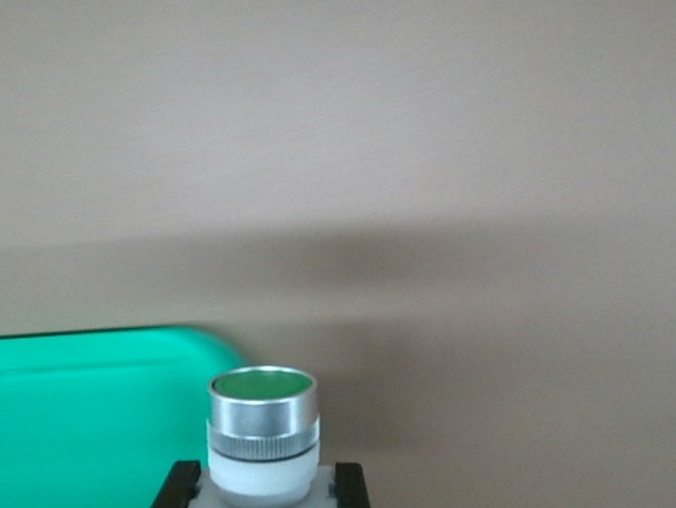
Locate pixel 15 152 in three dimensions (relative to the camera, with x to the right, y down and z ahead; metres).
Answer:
(-0.153, -0.048, 0.261)

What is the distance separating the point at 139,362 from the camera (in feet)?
0.880

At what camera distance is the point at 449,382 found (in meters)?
0.280

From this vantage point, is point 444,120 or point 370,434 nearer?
point 444,120

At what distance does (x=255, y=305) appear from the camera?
0.274 m

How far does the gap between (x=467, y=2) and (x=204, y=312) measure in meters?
0.185

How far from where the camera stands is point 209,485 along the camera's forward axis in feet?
0.472

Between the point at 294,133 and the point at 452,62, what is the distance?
7.7 centimetres

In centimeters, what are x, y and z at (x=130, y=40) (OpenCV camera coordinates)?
(-9.4, -9.7, 25.5)

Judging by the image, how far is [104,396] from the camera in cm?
27.1

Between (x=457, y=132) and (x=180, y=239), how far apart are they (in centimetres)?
13.8

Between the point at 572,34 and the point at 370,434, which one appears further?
the point at 370,434

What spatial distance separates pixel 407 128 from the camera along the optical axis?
0.264 meters

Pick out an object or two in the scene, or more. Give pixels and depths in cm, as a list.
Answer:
- whitish-silver green button (264, 417): 13.3 cm

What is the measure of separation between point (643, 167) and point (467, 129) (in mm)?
82

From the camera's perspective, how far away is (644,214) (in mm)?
272

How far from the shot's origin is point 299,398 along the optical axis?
0.138 metres
